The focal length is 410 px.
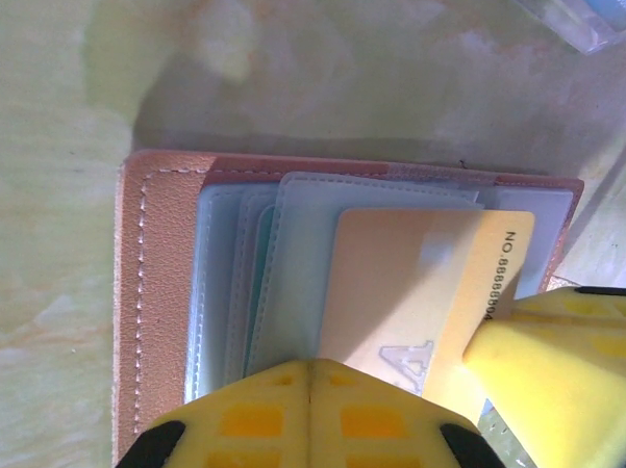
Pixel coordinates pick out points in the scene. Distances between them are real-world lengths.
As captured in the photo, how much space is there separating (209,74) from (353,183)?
3.5cm

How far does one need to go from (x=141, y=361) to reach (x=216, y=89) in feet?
0.170

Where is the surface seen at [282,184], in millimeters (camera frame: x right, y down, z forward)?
(-6, -9, 76)

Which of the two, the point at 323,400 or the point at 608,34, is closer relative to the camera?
the point at 323,400

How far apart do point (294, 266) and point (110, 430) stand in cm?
4.9

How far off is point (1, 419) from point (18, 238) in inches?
1.29

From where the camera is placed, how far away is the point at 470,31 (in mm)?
99

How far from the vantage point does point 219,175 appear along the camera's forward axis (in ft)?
0.236

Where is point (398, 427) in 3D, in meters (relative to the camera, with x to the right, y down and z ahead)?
(0.013, 0.030, 0.065)

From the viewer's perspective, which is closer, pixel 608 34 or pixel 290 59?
pixel 290 59

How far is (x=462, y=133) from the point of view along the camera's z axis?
0.112m

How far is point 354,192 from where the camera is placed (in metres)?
0.085

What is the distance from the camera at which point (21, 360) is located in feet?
0.218

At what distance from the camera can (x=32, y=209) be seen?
5.9 centimetres

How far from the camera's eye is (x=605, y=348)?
0.092 m

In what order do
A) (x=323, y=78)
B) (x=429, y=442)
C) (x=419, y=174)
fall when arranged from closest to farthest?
(x=429, y=442)
(x=323, y=78)
(x=419, y=174)

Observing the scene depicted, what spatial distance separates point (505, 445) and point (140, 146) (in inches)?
10.37

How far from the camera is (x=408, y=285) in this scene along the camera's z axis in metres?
0.101

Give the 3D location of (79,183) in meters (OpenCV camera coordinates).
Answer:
(-0.036, -0.008, 0.062)

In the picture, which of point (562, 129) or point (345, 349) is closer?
point (345, 349)

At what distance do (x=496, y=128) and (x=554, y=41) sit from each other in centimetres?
3.2

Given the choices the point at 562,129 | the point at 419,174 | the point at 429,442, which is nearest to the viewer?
the point at 429,442

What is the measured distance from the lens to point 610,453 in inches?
3.30
